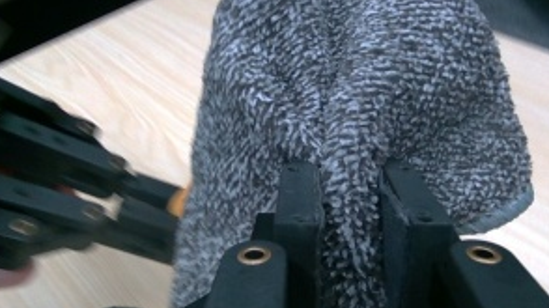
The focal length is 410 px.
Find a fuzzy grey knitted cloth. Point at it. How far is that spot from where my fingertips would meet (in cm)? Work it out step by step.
Where the fingertips would meet: pixel (341, 187), depth ~ 11.2 cm
Fuzzy grey knitted cloth: pixel (353, 81), depth ~ 9.9 cm
Ahead = object depth - fingertip depth = 9.9 - 11.2 = -1.3 cm
Right of the fingertips ~ 0.2 cm
Down from the fingertips ~ -2.7 cm
Straight-line distance = sqrt(ahead**2 + right**2 + down**2) = sqrt((-1.3)**2 + 0.2**2 + (-2.7)**2) = 3.0 cm
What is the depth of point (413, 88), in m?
0.10
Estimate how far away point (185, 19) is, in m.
0.49
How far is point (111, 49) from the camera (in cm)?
44.8
